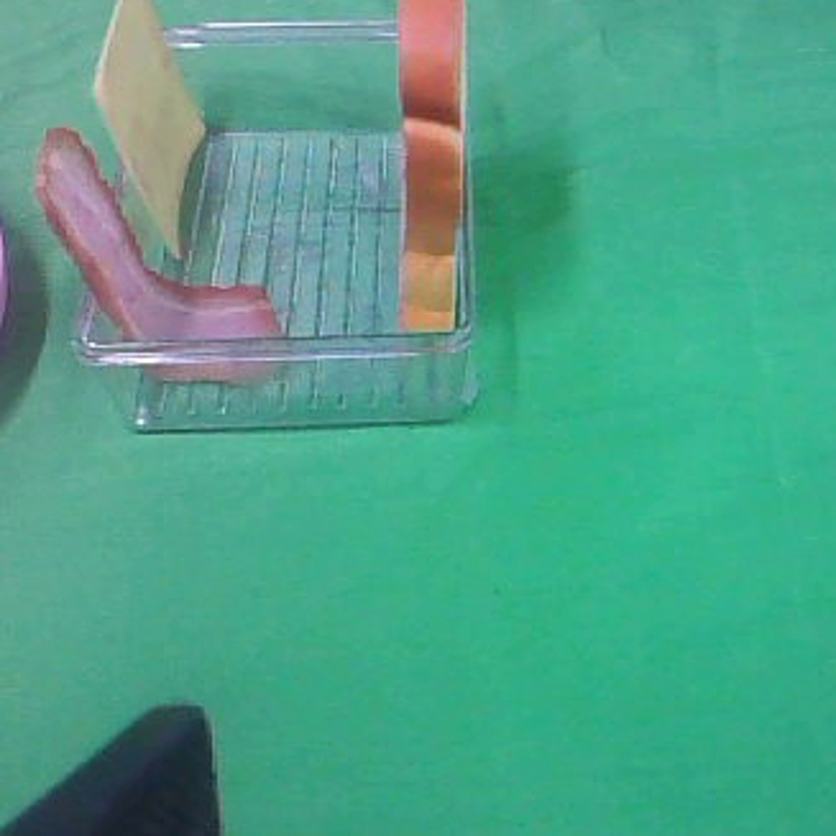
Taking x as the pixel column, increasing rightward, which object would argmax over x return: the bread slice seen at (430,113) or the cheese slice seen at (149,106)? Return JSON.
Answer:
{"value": "the bread slice"}
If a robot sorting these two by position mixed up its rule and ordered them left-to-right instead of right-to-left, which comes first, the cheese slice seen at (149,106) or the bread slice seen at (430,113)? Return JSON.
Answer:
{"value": "the cheese slice"}
